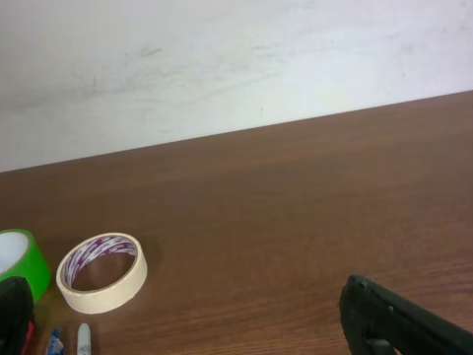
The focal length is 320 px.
### If we keep only the pixel columns to the left of the green tape roll at pixel <3, 256>'s center, is the whitish tape roll at pixel <91, 302>'s center kept?
A. yes
B. no
B

### For the green tape roll at pixel <3, 256> to be kept by the crop, which half of the frame should be trimmed off, left or right?
A. left
B. right
B

### Looking at this photo's reflection in a mirror, which side of the picture is the whitish tape roll at pixel <91, 302> on, right or left?
A. left
B. right
B

